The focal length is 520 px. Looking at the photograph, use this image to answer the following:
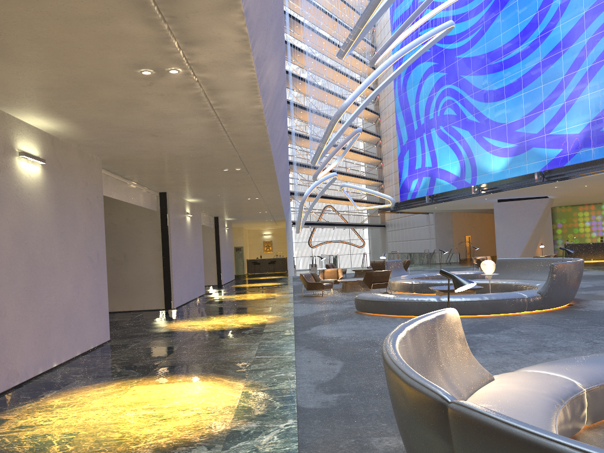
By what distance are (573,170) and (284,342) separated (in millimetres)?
19839

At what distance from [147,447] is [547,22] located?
29.0m

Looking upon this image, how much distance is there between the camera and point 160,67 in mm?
5343

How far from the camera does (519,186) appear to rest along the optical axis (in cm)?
2657

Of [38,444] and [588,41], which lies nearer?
[38,444]

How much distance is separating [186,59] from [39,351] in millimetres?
4534

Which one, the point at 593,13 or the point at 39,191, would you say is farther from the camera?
the point at 593,13

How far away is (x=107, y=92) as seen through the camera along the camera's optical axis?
6.06 m

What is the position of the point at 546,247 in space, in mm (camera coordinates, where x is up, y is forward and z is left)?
(-224, 38130, -17832)

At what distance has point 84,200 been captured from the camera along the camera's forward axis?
8991 millimetres

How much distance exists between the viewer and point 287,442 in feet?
13.6

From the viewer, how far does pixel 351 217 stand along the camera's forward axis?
175 feet

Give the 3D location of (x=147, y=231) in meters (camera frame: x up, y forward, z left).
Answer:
(0.38, 15.30, 4.51)

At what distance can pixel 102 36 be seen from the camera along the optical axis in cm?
453

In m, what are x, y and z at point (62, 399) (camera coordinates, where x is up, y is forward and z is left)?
(-1.72, 5.83, 2.67)

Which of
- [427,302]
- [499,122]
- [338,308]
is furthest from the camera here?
[499,122]

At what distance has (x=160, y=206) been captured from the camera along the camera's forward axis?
15.3 m

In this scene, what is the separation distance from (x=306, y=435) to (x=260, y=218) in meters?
25.5

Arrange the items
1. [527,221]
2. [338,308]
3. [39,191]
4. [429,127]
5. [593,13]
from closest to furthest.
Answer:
[39,191] → [338,308] → [593,13] → [527,221] → [429,127]

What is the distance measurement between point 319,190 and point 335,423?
44.1m

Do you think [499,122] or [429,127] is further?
[429,127]

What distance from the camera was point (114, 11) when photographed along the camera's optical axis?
13.4 feet

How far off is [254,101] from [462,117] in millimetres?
29451
